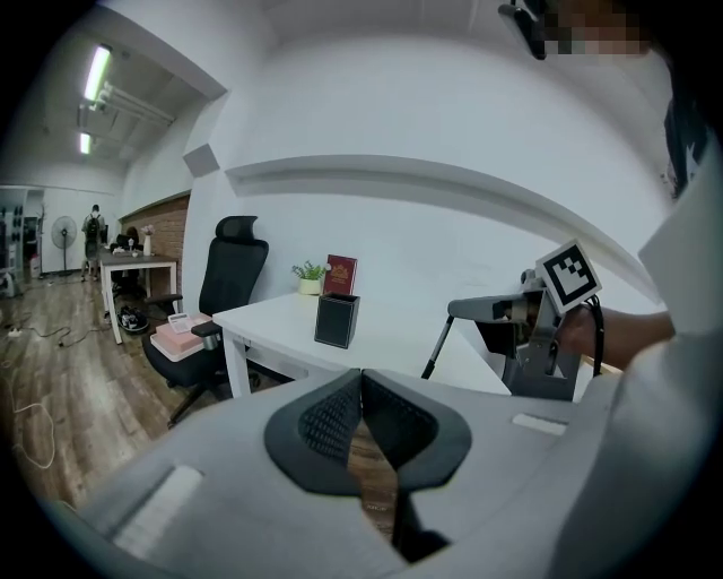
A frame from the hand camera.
the surface at (350,312) camera depth: 0.39 metres
lens-to-small plant at (306,271) distance: 0.90 metres
depth at the surface at (363,240): 0.91 metres
